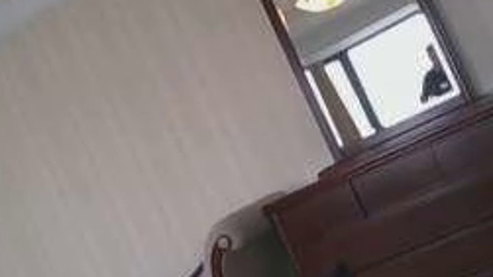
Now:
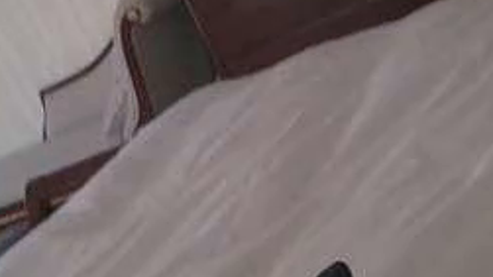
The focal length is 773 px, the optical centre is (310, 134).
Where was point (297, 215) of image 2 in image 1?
out of view
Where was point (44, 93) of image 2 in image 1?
out of view
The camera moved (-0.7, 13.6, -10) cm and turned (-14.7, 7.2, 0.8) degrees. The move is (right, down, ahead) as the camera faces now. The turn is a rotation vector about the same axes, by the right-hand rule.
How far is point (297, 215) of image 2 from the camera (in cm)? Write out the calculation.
Same point in image 1: out of view, so can't triangulate
Estimated depth ≈ 81.9 cm
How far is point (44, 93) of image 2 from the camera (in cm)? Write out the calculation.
Same point in image 1: out of view, so can't triangulate
Estimated depth ≈ 408.5 cm
